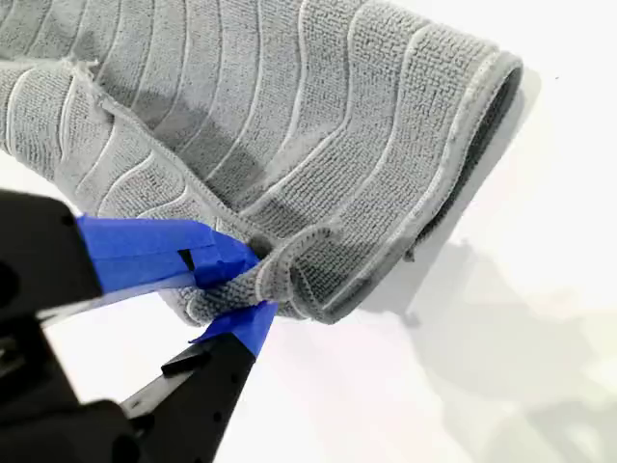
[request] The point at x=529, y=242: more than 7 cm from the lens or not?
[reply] yes
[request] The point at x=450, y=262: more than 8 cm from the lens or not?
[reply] yes
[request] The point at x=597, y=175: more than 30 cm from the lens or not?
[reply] no
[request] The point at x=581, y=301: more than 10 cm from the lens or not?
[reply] yes
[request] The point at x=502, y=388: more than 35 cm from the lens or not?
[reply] no
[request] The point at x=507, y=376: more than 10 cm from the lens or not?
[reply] yes
